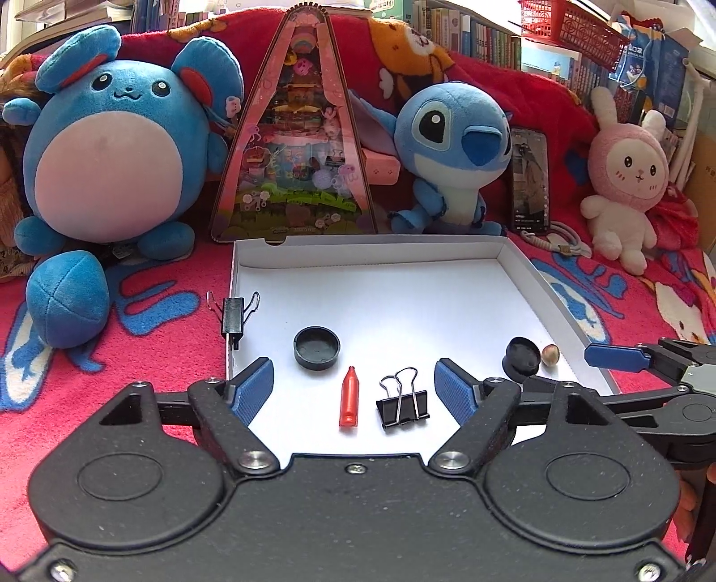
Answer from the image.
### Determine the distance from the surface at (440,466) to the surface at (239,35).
40.8 centimetres

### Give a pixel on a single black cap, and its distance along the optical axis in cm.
(317,347), 24.1 centimetres

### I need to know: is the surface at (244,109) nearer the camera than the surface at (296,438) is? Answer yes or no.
No

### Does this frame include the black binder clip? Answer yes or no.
Yes

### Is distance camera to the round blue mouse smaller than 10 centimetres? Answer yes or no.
No

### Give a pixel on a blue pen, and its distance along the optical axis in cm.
No blue pen visible

